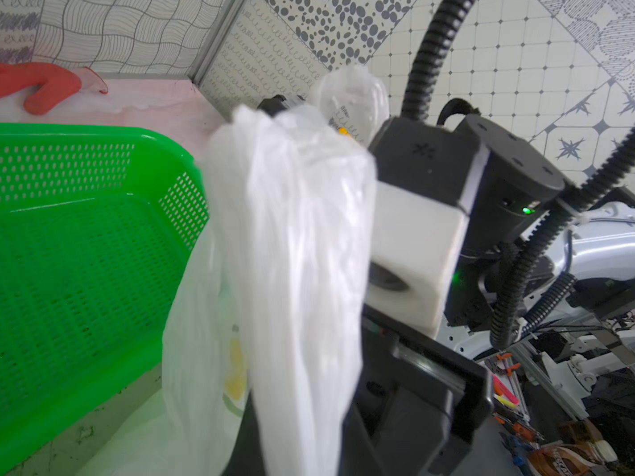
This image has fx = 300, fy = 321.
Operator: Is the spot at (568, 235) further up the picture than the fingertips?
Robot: Yes.
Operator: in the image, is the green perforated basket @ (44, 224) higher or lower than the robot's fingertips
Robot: Higher.
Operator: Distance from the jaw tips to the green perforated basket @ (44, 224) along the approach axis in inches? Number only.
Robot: 9.5
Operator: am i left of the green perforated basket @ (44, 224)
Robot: No.
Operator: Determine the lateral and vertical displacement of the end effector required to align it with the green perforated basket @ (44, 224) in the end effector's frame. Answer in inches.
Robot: 12.0 left and 3.7 down
